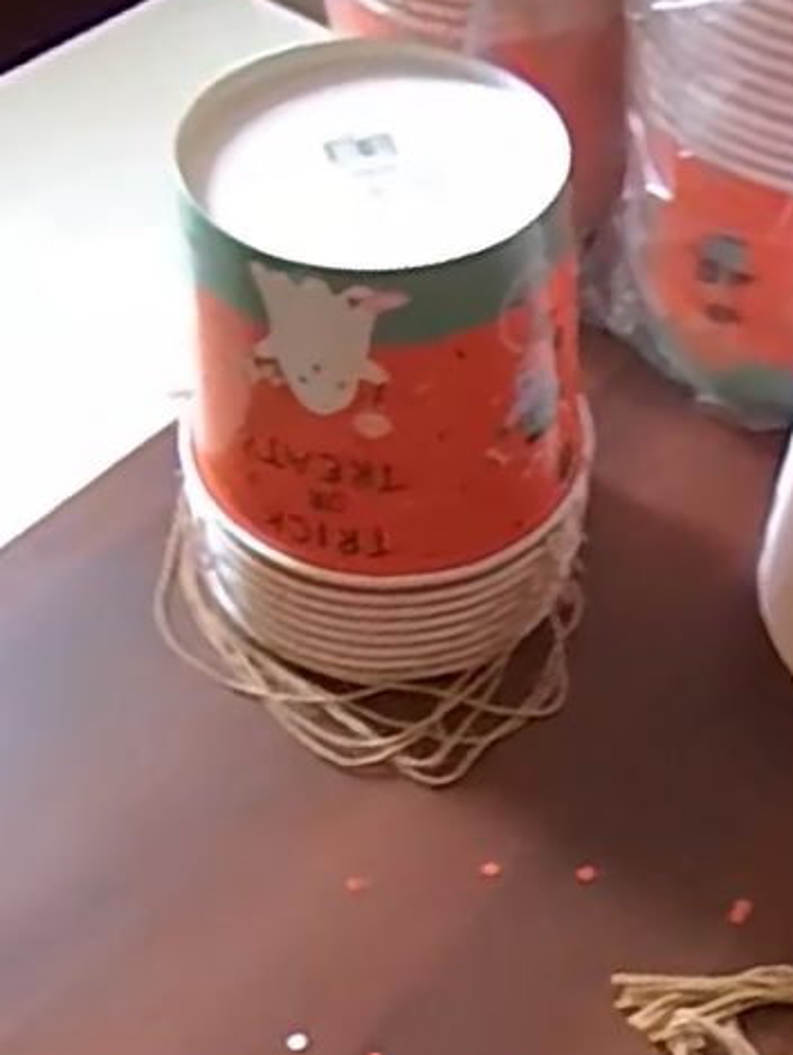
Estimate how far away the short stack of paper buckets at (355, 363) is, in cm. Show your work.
Edges: (376, 42), (392, 687)
Real size ≈ 24.7 cm
Apparent size = √((392 - 376)² + (687 - 42)²) = 645 px
Focal length ≈ 1360 px
Depth = focal length · real size / apparent size = 1360 · 24.7 / 645 = 52.1 cm
